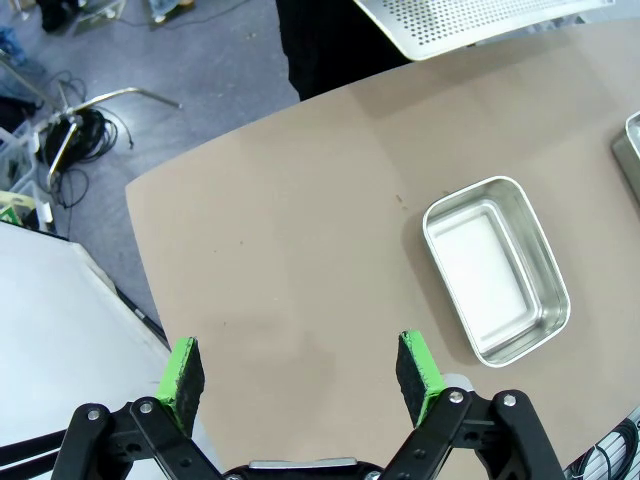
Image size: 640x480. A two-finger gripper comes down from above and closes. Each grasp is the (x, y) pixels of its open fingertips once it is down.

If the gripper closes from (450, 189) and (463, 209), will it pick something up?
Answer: Yes

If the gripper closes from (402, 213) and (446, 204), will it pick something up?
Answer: No

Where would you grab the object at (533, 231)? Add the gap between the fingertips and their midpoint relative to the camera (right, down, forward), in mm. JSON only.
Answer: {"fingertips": [[437, 299], [457, 289]], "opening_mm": 26, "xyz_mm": [148, 51, 376]}

